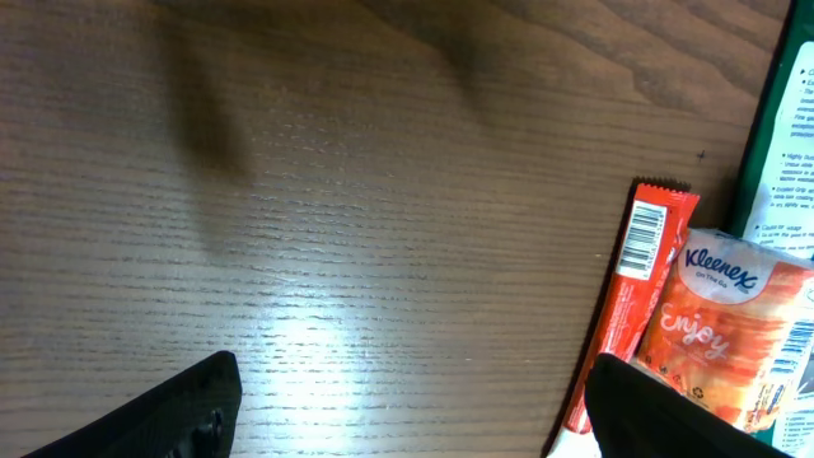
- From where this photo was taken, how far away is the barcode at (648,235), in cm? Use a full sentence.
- The picture puts the barcode at (648,235) at a depth of 17.8 cm.
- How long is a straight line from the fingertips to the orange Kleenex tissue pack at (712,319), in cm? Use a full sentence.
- Right now, the orange Kleenex tissue pack at (712,319) is 14.9 cm from the gripper tips.
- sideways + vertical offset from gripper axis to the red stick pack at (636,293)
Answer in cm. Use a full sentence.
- In gripper coordinates, pointing the fingers straight at the red stick pack at (636,293) calls for a shift of 10.3 cm to the right and 3.5 cm down.
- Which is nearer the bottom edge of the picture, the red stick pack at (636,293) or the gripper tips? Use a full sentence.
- The gripper tips are nearer the bottom of the picture than the red stick pack at (636,293).
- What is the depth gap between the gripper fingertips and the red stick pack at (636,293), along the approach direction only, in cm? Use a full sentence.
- The along-axis distance from the fingertips to the red stick pack at (636,293) works out to 8.3 cm.
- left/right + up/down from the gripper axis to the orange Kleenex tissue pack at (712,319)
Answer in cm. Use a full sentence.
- To line the gripper up with the orange Kleenex tissue pack at (712,319) in its own frame, it should move 12.7 cm to the right and 3.7 cm down.
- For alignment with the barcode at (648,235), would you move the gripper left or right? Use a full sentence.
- Relative to the gripper, the barcode at (648,235) is on the right.
